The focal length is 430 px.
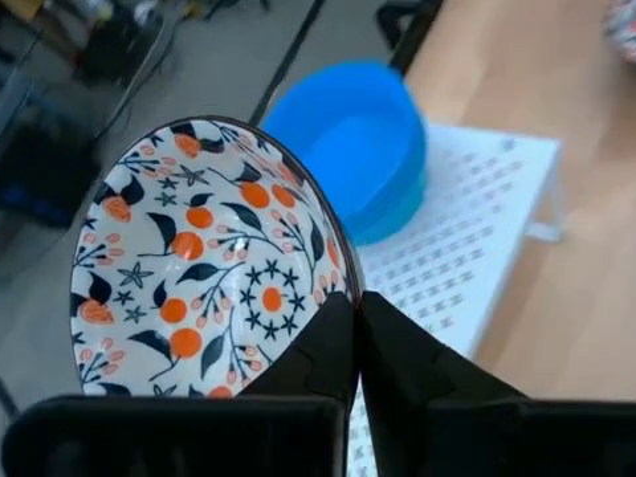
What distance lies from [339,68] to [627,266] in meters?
0.295

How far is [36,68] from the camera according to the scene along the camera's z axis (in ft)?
8.375

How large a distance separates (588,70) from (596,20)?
0.212ft

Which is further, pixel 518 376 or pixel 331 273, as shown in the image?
pixel 518 376

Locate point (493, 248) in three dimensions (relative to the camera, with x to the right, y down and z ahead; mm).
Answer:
(110, 6, 272)

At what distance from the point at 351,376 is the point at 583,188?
42.5cm

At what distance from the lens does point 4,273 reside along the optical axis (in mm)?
2451

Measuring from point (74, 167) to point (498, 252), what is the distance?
258.6 cm

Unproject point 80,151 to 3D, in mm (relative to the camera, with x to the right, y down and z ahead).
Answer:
(-1405, -511, 2483)

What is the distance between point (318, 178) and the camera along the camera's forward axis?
32.7 centimetres

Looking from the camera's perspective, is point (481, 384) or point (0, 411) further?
point (0, 411)

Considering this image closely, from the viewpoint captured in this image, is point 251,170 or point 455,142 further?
point 455,142

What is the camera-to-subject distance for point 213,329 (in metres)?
0.166

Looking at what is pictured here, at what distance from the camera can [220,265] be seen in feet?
0.549

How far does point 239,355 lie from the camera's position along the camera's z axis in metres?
0.160

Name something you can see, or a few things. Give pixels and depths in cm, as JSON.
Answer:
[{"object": "blue bowl", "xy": [358, 143], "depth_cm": 31.6}]

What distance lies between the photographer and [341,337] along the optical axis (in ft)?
0.267

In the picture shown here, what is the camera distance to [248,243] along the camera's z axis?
0.163m
